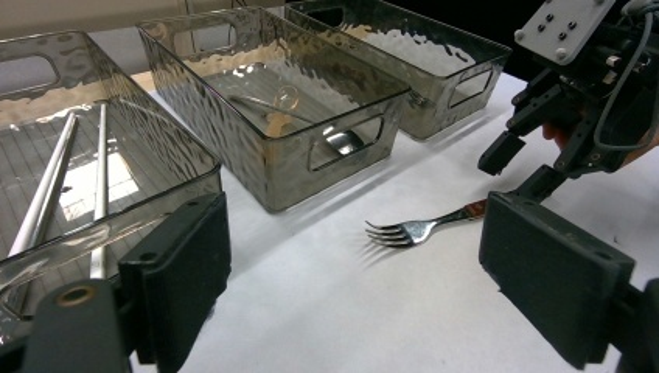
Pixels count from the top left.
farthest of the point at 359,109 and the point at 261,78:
the point at 261,78
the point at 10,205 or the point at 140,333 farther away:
the point at 10,205
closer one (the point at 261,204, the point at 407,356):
the point at 407,356
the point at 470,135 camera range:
39.7 cm
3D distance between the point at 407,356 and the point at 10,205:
31.0 cm
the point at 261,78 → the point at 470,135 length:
27.4 cm
